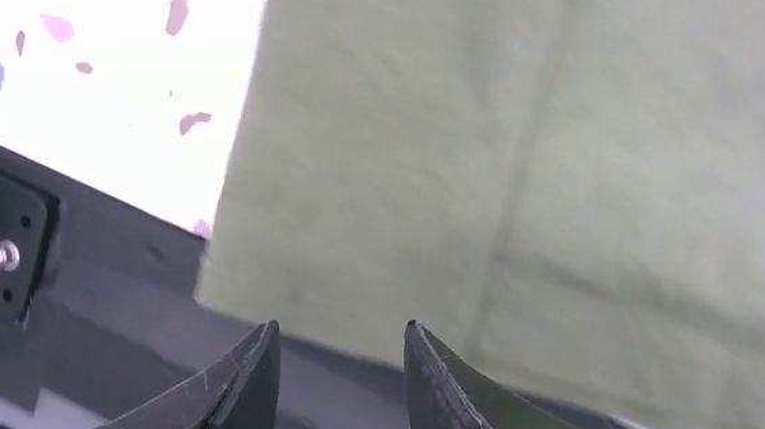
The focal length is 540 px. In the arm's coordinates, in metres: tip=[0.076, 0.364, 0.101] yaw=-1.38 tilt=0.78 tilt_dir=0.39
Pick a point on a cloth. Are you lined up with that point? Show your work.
Cloth: pixel (504, 142)
Going straight down, the gripper lands at: (385, 289)
Error right in the image ≈ 0.050 m
Error up in the image ≈ 0.063 m
Image right, in the arm's axes = (cos(yaw), sin(yaw)) = (cos(-1.38), sin(-1.38)) = (0.190, -0.982)
Image up, in the arm's axes = (-sin(yaw), cos(yaw)) = (0.982, 0.190)
Move = error right · image right + error up · image up = 0.050 · (0.190, -0.982) + 0.063 · (0.982, 0.190) = (0.071, -0.037) m
Target = tip + move = (0.076, 0.364) + (0.071, -0.037) = (0.147, 0.327) m
Length of the move = √(0.071² + (-0.037)²) = 0.080 m
Lined up (within 0.02 m)? 0.080 ≥ 0.02, so no
